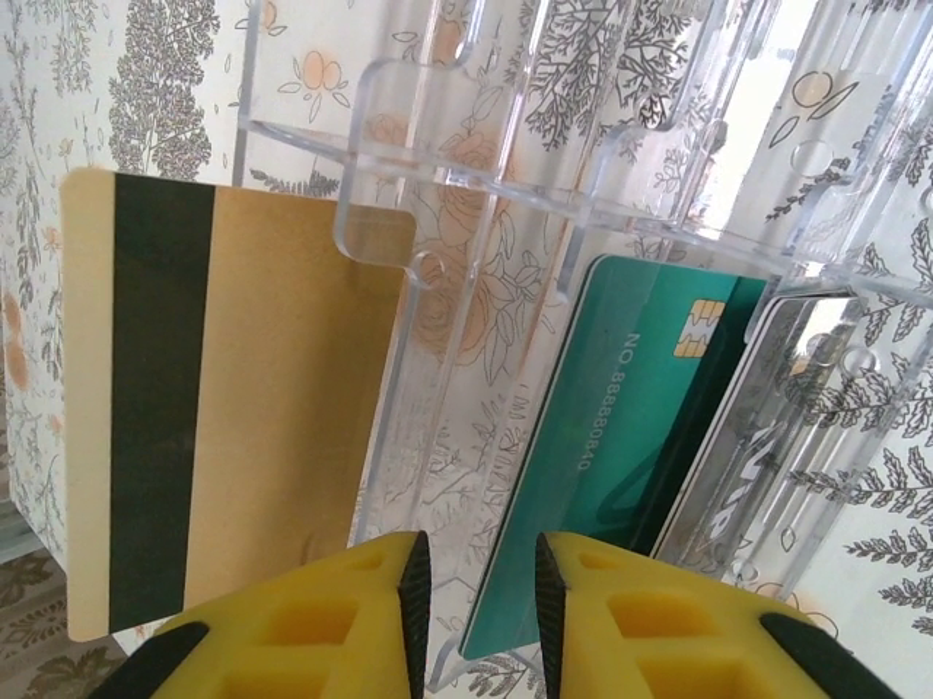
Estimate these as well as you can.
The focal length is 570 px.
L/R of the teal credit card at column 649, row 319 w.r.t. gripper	right
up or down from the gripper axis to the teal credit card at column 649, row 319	up
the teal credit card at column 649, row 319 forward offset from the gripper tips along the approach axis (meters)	0.018
